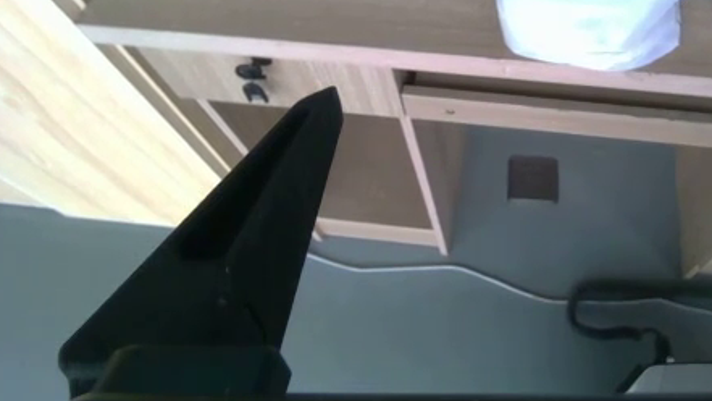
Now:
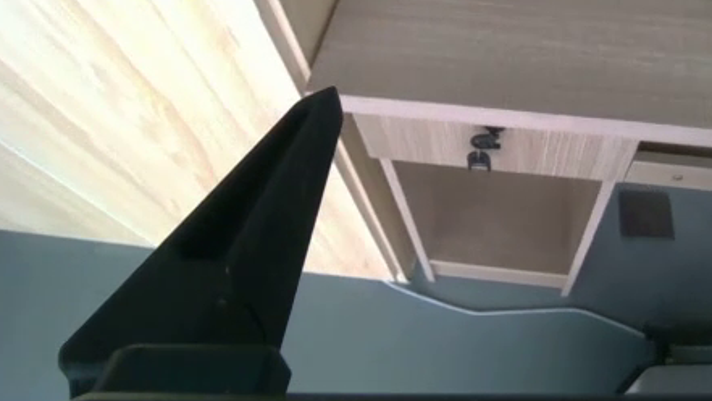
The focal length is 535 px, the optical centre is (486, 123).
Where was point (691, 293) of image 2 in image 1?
[569, 251]
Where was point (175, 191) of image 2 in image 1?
[26, 139]
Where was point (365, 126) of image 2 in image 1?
[156, 62]
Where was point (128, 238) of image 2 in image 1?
[19, 198]
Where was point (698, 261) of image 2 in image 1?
[579, 221]
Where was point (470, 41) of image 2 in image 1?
out of view
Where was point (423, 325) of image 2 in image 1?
[309, 281]
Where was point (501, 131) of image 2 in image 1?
[269, 63]
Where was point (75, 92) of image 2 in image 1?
out of view
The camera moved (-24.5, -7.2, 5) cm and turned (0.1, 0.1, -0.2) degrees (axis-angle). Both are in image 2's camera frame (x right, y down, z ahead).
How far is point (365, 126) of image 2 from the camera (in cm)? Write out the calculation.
Match in image 1: (156, 62)
Lens distortion: small
With the camera's turn undone = (156, 62) rotated by (-0.1, -0.1, 0.2) degrees = (155, 62)
Parallax in x = 155 - 365 = -210 px
Pixels from centre = 155 - 486 = -331 px
Depth = (focal length · move right - pixels from centre · move ahead) / parallax = (535 · (-24.5) - (-331) · 5) / (-210) = (-13107.5 - (-1655)) / (-210) = -11452.5 / (-210) = 54.5 cm
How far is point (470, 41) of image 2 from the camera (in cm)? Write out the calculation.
Match in image 1: out of view, so can't triangulate
Estimated depth ≈ 50.6 cm
